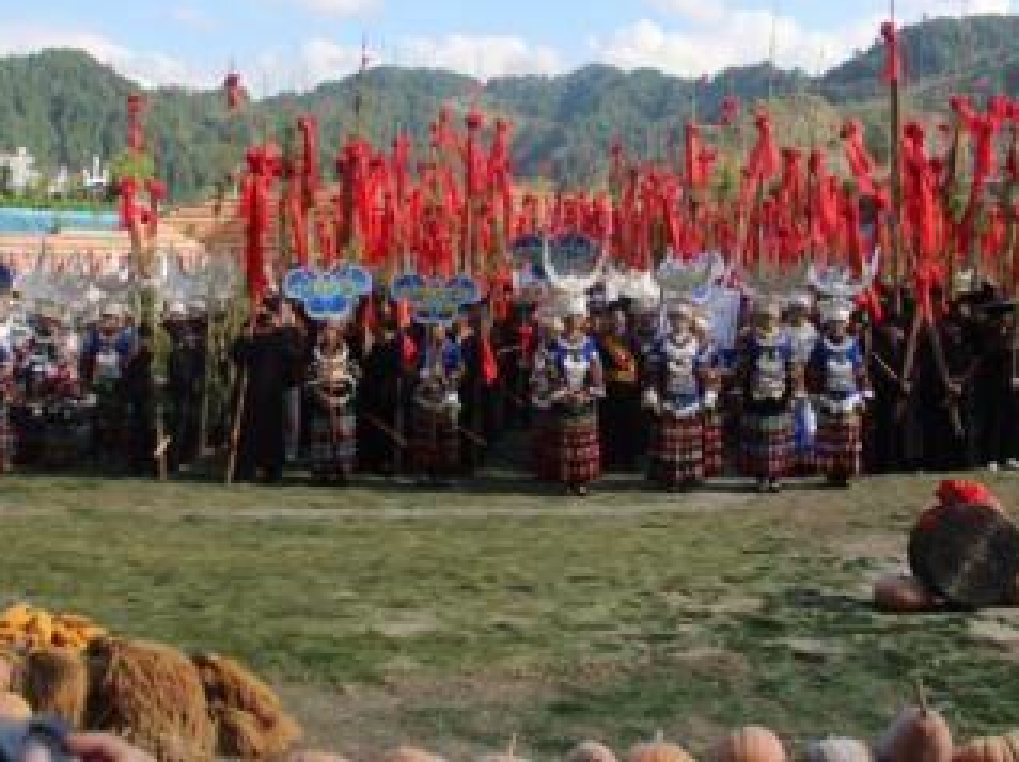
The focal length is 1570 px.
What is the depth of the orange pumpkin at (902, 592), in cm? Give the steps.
Edge pixels: (871, 602), (933, 602)
Actual size ≈ 35.6 cm
Size in pixels = 933 - 871 = 62 px
Depth = focal length * actual size / size in pixels = 1570 * 35.6 / 62 = 901.5 cm
